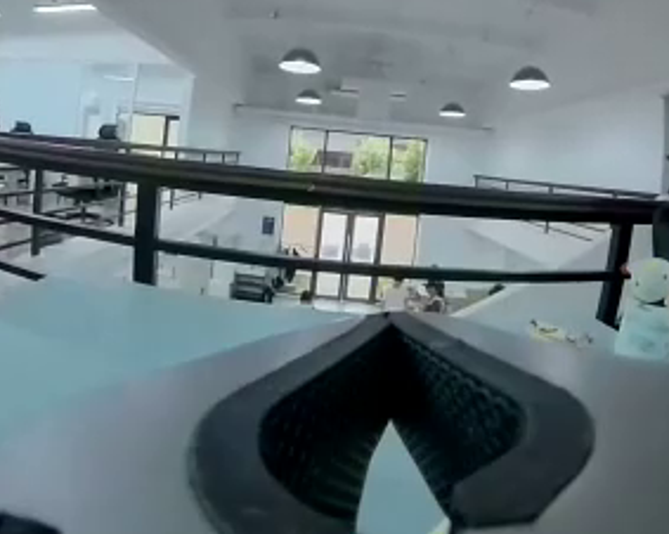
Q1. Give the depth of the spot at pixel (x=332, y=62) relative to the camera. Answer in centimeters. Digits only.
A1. 550.0

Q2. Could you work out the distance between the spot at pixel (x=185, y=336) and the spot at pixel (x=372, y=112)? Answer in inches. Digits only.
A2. 252.1

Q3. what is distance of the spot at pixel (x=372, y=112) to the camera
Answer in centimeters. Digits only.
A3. 615.2

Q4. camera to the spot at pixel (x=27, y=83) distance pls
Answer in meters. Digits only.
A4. 3.774

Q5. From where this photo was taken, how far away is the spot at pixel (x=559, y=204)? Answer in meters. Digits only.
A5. 0.890

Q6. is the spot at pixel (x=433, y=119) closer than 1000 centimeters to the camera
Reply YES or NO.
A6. YES

